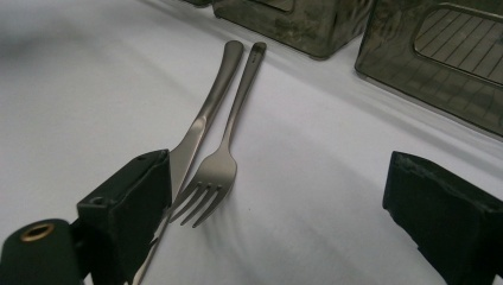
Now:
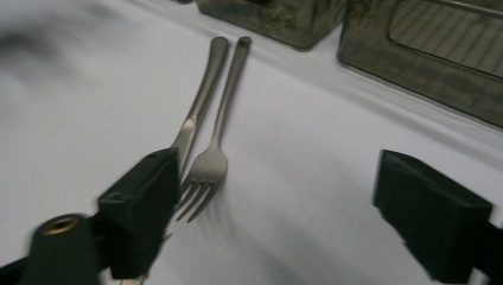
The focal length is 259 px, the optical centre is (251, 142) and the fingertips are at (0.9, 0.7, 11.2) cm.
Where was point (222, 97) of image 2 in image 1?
[234, 100]
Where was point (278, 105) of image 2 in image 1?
[292, 111]
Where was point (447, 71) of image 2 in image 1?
[472, 87]
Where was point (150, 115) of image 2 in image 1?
[157, 113]
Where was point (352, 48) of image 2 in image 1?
[372, 58]
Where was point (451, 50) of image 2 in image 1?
[477, 64]
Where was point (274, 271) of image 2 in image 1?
[284, 284]
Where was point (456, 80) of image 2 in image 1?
[481, 96]
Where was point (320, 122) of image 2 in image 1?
[337, 132]
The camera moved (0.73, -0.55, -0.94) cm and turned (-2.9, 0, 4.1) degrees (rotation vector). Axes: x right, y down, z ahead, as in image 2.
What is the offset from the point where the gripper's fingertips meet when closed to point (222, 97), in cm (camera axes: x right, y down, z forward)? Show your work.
In image 1: (234, 100)
Lens distortion: small
Without the rotation = (234, 100) rotated by (2.9, 0, -4.1) degrees = (230, 88)
Disparity in y = 88 − 97 = -9 px, too small to triangulate
Depth by eye ≈ 19.6 cm
Right of the camera = (x − centre x) × depth / focal length = (222 − 251) × 19.6 / 259 = -2.2 cm
Down from the camera = (y − centre y) × depth / focal length = (97 − 142) × 19.6 / 259 = -3.4 cm
From the fingertips = (right, down, depth) − fingertips = (-2.2, -3.4, 19.6) − (0.9, 0.7, 11.2) = (-3.1, -4.1, 8.4) cm
Is that point where the fingertips would close? no
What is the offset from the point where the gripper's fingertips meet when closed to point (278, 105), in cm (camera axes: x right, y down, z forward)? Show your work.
In image 1: (292, 111)
Lens distortion: small
Without the rotation = (292, 111) rotated by (2.9, 0, -4.1) degrees = (290, 95)
Disparity in x = 290 − 278 = 12 px
Pixels from centre = 290 − 251 = 39 px
Depth = (focal length × move right − pixels from centre × move ahead) / disparity = (259 × 0.73 − 39 × (-0.94)) / 12 = (189.07 − (-36.66)) / 12 = 225.73 / 12 = 18.8 cm
Right of the camera = (x − centre x) × depth / focal length = (278 − 251) × 18.8 / 259 = 2.0 cm
Down from the camera = (y − centre y) × depth / focal length = (105 − 142) × 18.8 / 259 = -2.7 cm
From the fingertips = (right, down, depth) − fingertips = (2.0, -2.7, 18.8) − (0.9, 0.7, 11.2) = (1.1, -3.4, 7.6) cm
Is that point where the fingertips would close? no
